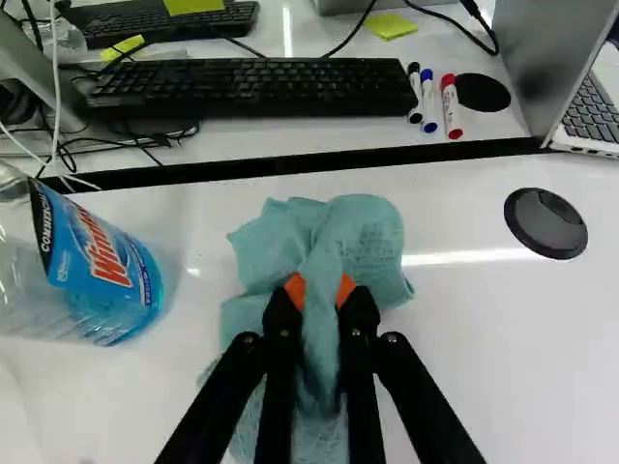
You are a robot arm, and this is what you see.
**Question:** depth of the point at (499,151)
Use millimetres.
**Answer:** approx. 299 mm

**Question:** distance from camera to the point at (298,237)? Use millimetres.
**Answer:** approx. 167 mm

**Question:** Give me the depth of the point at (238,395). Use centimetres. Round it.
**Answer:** approx. 11 cm

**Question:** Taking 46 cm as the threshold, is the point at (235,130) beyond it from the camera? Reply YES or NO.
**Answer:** NO

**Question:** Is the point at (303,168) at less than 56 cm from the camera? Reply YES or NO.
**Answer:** YES

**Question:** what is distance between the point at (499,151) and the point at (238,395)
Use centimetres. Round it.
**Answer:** approx. 38 cm

